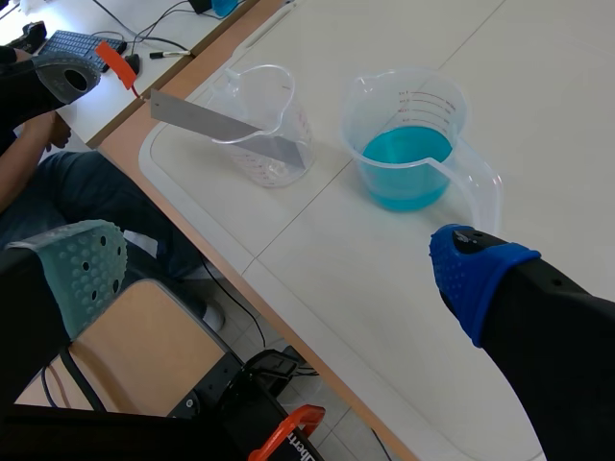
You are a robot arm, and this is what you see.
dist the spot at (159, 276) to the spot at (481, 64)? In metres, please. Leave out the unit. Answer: 1.120
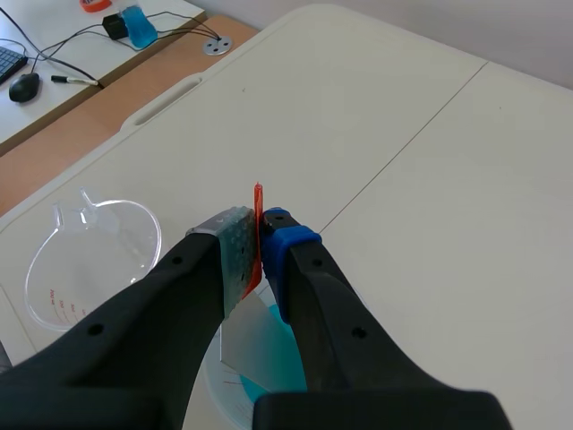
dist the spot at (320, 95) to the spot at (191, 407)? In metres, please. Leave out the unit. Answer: 0.334
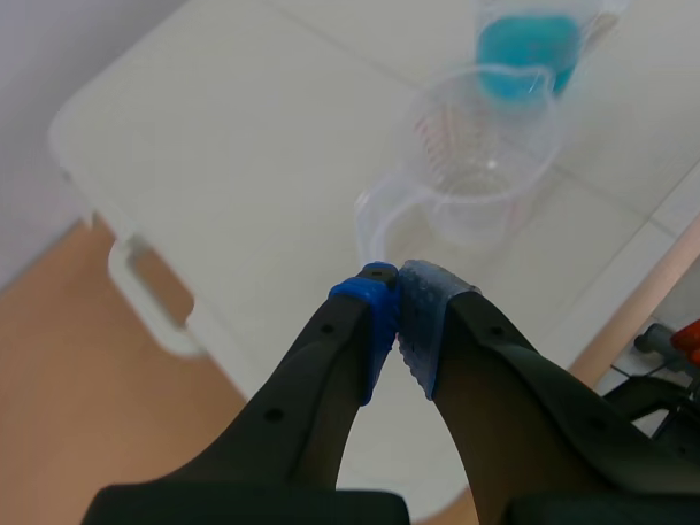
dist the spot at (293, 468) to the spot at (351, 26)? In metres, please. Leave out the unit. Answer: 0.467
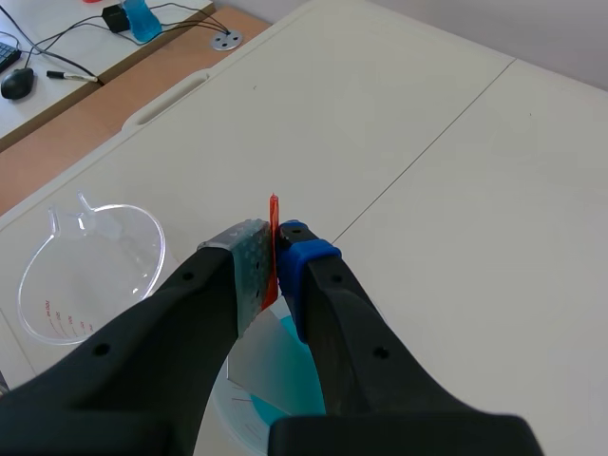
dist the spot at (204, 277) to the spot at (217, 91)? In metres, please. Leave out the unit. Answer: 0.385
